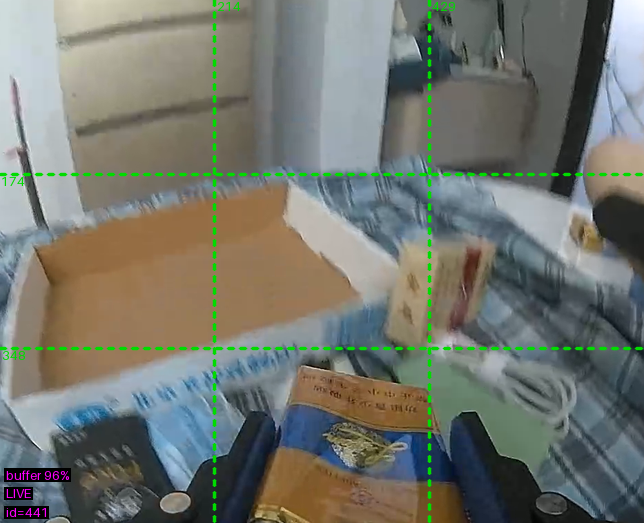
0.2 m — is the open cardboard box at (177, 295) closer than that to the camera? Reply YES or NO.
NO
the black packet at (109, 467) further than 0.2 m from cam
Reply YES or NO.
NO
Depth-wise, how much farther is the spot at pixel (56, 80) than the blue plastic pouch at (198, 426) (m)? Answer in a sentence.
The extra depth of the spot at pixel (56, 80) over the blue plastic pouch at (198, 426) is 1.038 m.
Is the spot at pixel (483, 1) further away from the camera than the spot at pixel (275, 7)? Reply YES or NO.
YES
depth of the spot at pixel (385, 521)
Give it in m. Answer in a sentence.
The camera depth at the spot at pixel (385, 521) is 0.076 m.
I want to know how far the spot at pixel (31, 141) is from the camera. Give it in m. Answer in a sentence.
The picture puts the spot at pixel (31, 141) at a depth of 1.260 m.
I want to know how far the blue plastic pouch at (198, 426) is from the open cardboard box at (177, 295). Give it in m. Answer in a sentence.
In the real scene, the blue plastic pouch at (198, 426) and the open cardboard box at (177, 295) are separated by 0.147 m, point to point.
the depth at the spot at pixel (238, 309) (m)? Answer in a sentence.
The range from the camera to the spot at pixel (238, 309) is 0.287 m.
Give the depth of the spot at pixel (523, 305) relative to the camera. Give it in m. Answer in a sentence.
Relative to the camera, the spot at pixel (523, 305) sits at a depth of 0.295 m.
